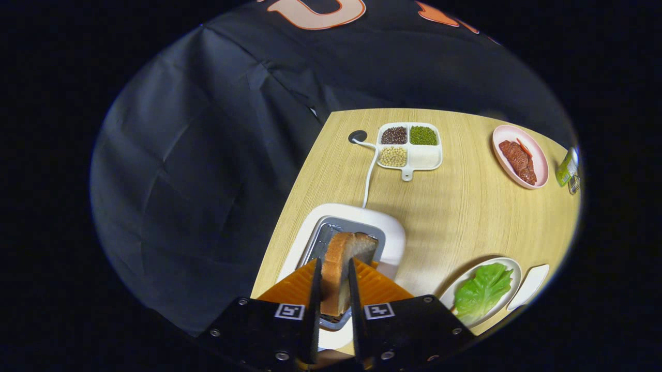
* **range to the spot at (436, 292):** 218 mm
* **more remote of the white toaster at (362, 214) and the spot at (201, 155):** The spot at (201, 155)
* **depth of the spot at (286, 222):** 440 mm
* **lens-to-spot at (329, 199) distance:** 423 mm
* **closer one (the spot at (256, 208), the spot at (414, 95)):** The spot at (414, 95)
